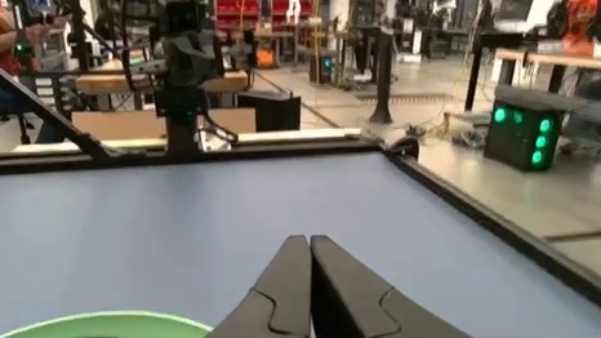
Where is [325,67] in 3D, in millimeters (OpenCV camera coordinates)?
(346, -1453, 6114)

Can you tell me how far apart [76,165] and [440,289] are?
0.65 meters

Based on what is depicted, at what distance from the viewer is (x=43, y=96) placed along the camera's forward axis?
2.12m

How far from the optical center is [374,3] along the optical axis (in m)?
5.82

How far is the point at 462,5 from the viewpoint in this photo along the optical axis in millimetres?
6070

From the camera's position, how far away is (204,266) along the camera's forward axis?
439mm

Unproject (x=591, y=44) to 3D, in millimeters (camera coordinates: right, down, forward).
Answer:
(2514, -1072, 3840)

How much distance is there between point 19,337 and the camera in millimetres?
264

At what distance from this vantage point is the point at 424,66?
20.625 ft

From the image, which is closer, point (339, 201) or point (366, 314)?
point (366, 314)

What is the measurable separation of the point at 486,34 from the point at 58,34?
4.20m

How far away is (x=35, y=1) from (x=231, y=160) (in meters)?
2.22

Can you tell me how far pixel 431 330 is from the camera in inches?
2.39

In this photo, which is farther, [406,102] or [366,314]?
[406,102]

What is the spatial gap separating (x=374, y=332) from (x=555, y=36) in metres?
4.91

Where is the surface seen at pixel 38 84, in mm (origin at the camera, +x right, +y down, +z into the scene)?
(-1413, -456, 2129)

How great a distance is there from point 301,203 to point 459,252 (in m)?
0.23

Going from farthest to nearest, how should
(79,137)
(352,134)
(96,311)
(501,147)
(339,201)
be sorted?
(501,147), (352,134), (79,137), (339,201), (96,311)

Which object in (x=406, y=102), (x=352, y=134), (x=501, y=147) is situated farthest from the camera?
(x=406, y=102)

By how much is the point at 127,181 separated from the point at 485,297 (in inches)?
22.19

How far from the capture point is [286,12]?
5.78 m

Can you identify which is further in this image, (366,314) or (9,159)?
(9,159)

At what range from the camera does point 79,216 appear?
55.0 centimetres
